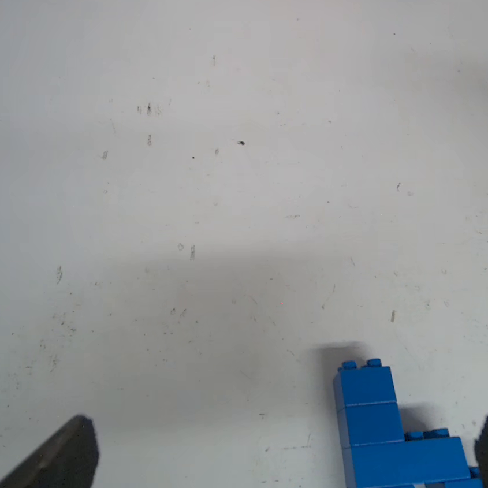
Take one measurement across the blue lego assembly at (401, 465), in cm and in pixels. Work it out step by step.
Actual size: about 6.6 cm
Edges: (345, 473), (465, 458)
Apparent size = sqrt((465 - 345)^2 + (473 - 458)^2) = 121 px
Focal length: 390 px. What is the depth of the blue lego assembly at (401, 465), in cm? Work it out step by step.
Depth = focal length * actual size / apparent size = 390 * 6.6 / 121 = 21.3 cm
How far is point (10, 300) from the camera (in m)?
0.28
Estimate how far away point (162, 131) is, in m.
0.36
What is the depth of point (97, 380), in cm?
25.7
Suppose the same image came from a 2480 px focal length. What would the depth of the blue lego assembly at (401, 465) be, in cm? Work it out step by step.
Depth = focal length * actual size / apparent size = 2480 * 6.6 / 121 = 135.3 cm
